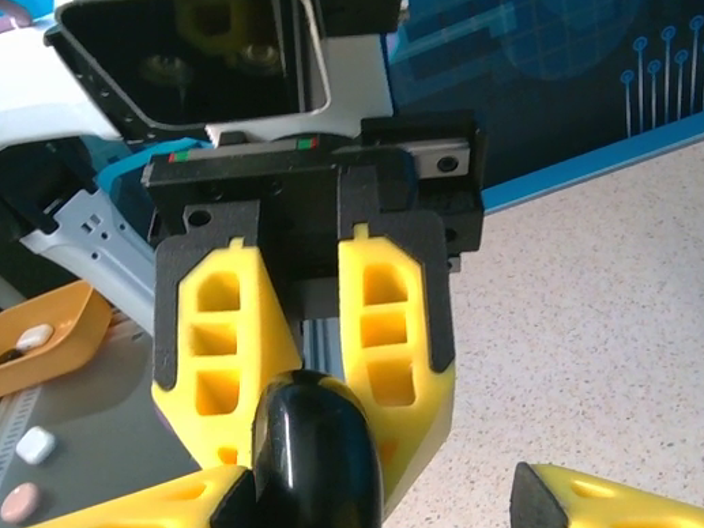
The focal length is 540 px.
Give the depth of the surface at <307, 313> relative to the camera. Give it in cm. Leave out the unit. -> 18.2
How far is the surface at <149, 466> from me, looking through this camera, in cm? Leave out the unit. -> 65.5
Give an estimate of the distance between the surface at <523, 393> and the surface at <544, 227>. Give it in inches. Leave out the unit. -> 10.2
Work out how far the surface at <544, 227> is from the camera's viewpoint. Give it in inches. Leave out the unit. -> 27.7
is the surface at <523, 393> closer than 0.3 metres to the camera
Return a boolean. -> false
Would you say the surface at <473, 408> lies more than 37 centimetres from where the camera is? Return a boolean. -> true
